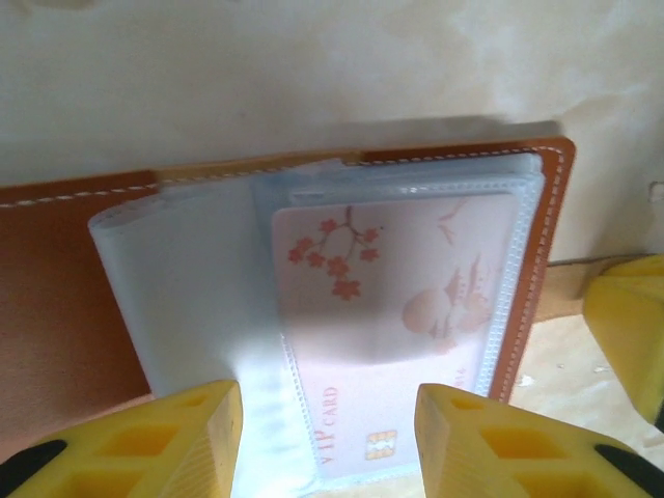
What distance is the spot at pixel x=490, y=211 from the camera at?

About 92 mm

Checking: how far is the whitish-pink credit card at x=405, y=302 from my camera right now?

About 96 mm

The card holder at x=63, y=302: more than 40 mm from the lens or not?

Yes

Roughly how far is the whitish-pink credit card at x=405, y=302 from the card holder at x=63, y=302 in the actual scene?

About 76 mm

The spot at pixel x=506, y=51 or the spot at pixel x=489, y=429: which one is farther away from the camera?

The spot at pixel x=506, y=51

